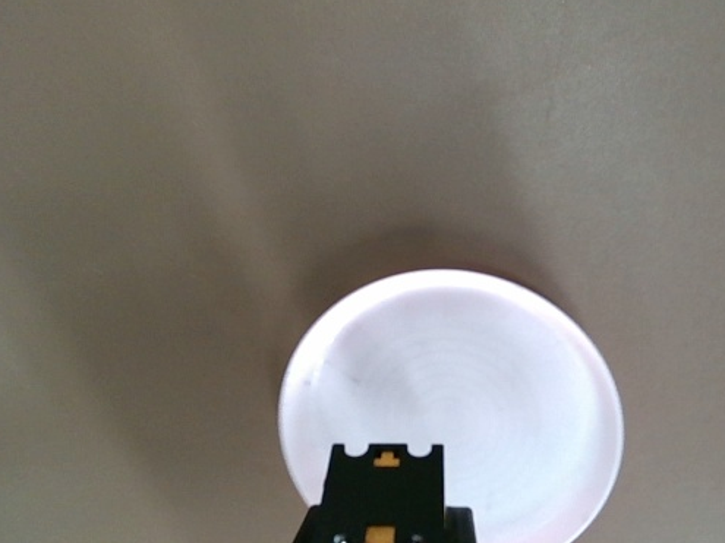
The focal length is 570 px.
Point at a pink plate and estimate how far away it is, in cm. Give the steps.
Pixel: (501, 406)
Opposite edges: (292, 356), (621, 460)
Apparent span = sqrt((621 - 292)^2 + (460 - 356)^2) = 345 px
True span ≈ 18.1 cm
Depth = focal length * true span / apparent span = 570 * 18.1 / 345 = 29.9 cm
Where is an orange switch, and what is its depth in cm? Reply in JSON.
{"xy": [383, 501], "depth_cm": 13.1}
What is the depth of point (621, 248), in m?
0.279
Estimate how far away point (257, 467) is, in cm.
34.1
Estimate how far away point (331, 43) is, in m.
0.265
